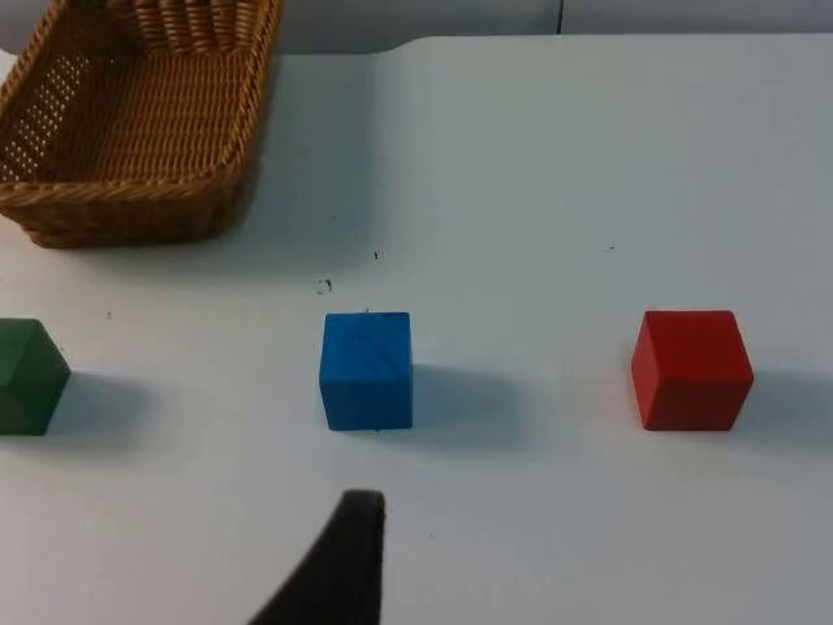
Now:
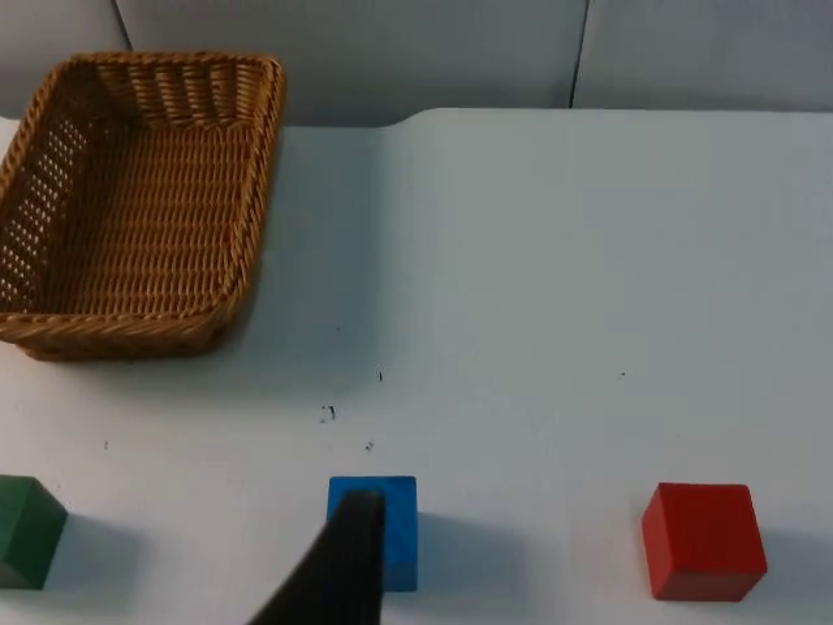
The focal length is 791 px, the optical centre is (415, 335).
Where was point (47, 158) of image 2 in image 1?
[55, 72]
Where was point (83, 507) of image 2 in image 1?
[86, 367]
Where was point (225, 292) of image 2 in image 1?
[224, 161]
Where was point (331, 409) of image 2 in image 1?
[327, 282]
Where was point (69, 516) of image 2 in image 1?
[72, 373]
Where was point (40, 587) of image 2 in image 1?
[42, 434]
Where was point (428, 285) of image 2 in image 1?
[422, 180]
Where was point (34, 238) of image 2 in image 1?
[41, 141]
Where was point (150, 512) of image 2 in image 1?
[151, 369]
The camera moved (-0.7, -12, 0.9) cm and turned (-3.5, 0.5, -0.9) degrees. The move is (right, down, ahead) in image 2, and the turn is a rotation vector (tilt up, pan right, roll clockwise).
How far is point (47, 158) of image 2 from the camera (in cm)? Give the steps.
In image 1: (55, 72)
Lens distortion: small
Corrected for the turn = (55, 72) rotated by (3.5, -0.5, 0.9) degrees = (43, 10)
Disparity in y = 10 - 158 = -148 px
Pixels from centre = 10 - 335 = -325 px
Depth = (focal length * move down - pixels from centre * move ahead) / disparity = (791 * (-12) - (-325) * 0.9) / (-148) = (-9492 - (-292.5)) / (-148) = -9199.5 / (-148) = 62.2 cm
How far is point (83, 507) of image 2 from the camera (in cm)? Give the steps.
In image 1: (86, 367)
Lens distortion: small
Corrected for the turn = (86, 367) rotated by (3.5, -0.5, 0.9) degrees = (78, 313)
Disparity in y = 313 - 507 = -194 px
Pixels from centre = 313 - 335 = -22 px
Depth = (focal length * move down - pixels from centre * move ahead) / disparity = (791 * (-12) - (-22) * 0.9) / (-194) = (-9492 - (-19.8)) / (-194) = -9472.2 / (-194) = 48.8 cm
